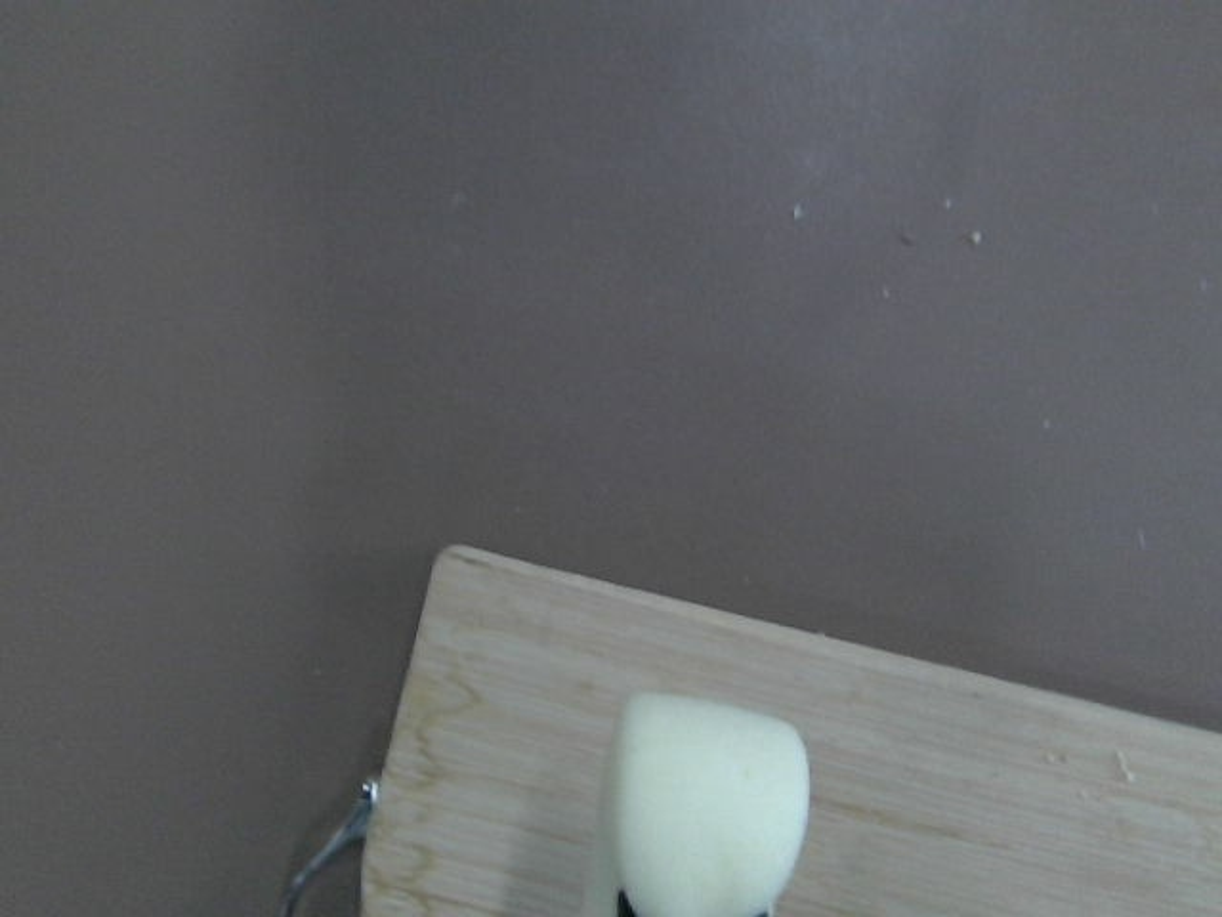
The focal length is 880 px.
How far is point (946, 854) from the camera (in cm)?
22.5
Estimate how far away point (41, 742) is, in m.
0.242
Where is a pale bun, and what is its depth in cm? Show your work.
Pixel: (705, 793)
Endpoints: (602, 798), (802, 840)
Span in the image = sqrt((802 - 602)^2 + (840 - 798)^2) = 204 px
Actual span: about 3.5 cm
Distance = focal length * actual span / span in the image = 880 * 3.5 / 204 = 15.1 cm
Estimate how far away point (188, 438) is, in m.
0.246
